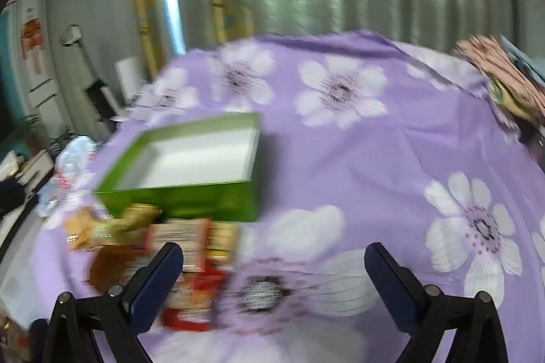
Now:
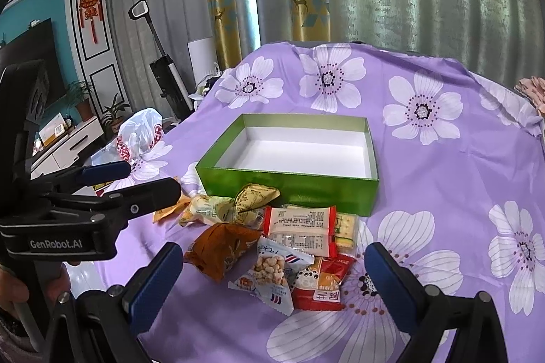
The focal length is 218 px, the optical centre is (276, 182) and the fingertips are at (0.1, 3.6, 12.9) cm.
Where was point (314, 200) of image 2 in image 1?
[196, 211]
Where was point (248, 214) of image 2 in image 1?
[131, 234]
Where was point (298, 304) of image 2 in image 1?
[171, 323]
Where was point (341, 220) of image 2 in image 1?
[221, 229]
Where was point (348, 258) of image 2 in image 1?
[222, 272]
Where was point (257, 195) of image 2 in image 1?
[137, 214]
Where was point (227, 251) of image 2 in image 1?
[108, 274]
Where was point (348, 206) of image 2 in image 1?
[231, 213]
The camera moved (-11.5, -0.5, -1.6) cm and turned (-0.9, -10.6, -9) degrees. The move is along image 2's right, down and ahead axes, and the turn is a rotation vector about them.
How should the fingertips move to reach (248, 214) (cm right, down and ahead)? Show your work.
Match in image 1: (131, 234)
Lens distortion: too large to triangulate
Depth by eye: about 27.7 cm
Right of the camera = (x - centre x) * depth / focal length = (248 - 276) * 27.7 / 218 = -3.6 cm
Down from the camera = (y - centre y) * depth / focal length = (214 - 182) * 27.7 / 218 = 4.1 cm
Offset = (right, down, depth) - fingertips = (-3.6, 4.1, 27.7) - (0.1, 3.6, 12.9) = (-3.7, 0.5, 14.8) cm
If I closed now, would that point be between the fingertips? no
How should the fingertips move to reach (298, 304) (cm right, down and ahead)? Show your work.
Match in image 1: (171, 323)
Lens distortion: too large to triangulate
Depth by eye: about 20.1 cm
Right of the camera: about 2.3 cm
Down from the camera: about 12.8 cm
Offset = (right, down, depth) - fingertips = (2.3, 12.8, 20.1) - (0.1, 3.6, 12.9) = (2.2, 9.2, 7.2) cm
If I closed now, would that point be between the fingertips? no
